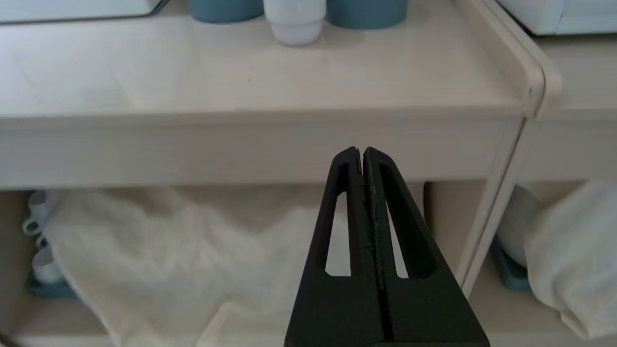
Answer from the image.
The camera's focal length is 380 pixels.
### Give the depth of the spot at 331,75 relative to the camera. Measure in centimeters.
Approximately 41.1 centimeters.

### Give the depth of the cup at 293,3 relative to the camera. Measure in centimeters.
Approximately 43.3 centimeters.

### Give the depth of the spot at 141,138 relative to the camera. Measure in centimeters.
Approximately 39.8 centimeters.

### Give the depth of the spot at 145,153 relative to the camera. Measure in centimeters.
Approximately 41.2 centimeters.

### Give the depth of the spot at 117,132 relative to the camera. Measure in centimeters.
Approximately 39.3 centimeters.

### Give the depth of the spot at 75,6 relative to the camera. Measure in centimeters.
Approximately 56.1 centimeters.

